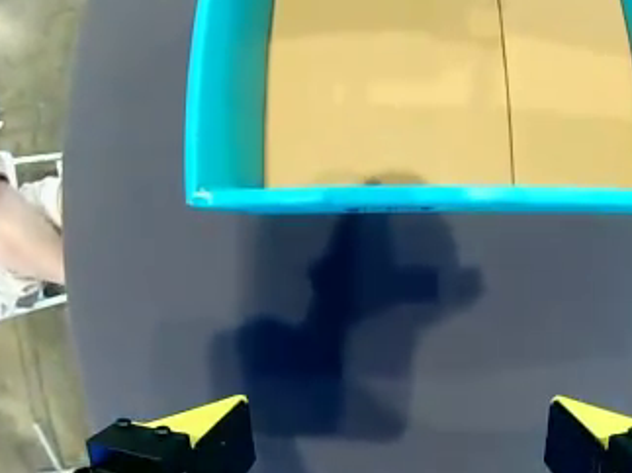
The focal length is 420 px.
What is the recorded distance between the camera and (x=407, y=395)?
343 mm

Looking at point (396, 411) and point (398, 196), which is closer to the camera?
point (398, 196)

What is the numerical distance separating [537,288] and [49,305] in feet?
4.92

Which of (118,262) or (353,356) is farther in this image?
(118,262)

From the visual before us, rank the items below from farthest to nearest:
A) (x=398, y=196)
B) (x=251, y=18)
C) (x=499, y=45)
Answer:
(x=499, y=45) > (x=251, y=18) > (x=398, y=196)

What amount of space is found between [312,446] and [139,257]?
0.24 metres

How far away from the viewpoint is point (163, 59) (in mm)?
368

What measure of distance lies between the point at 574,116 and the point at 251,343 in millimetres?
358

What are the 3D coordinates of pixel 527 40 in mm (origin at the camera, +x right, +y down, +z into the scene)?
(184, -184, 312)

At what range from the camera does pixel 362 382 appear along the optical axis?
0.35 m

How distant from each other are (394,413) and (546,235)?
212 millimetres

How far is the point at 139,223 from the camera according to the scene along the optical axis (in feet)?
1.23

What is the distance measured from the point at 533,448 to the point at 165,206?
42.4 cm

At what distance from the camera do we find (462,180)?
32.6 centimetres

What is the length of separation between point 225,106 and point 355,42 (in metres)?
0.15

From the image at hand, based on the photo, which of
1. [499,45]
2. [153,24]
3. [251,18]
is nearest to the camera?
[251,18]

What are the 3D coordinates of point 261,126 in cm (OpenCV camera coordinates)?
(-4.8, -9.2, 33.8)

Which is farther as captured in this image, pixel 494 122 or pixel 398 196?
pixel 494 122

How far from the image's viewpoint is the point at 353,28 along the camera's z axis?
0.33 m

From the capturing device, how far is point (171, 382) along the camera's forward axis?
37.6 centimetres

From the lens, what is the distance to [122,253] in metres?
0.38

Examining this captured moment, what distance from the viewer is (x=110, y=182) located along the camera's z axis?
1.242ft

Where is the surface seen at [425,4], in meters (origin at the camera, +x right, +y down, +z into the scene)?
(0.089, -0.212, 0.324)
